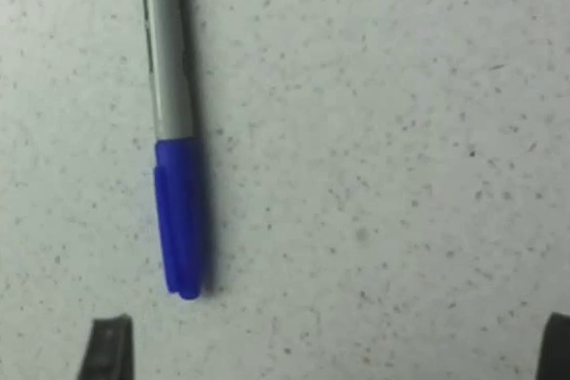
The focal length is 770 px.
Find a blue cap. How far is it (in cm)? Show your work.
Location: (177, 151)
Edges: (175, 140), (182, 298)
Span in pixels = √((182 - 175)² + (298 - 140)²) = 158 px
Physical span ≈ 5.0 cm
Depth = focal length · physical span / span in pixels = 770 · 5.0 / 158 = 24.4 cm
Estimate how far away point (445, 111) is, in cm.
20.5
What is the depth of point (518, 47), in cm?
19.4
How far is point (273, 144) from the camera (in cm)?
22.8
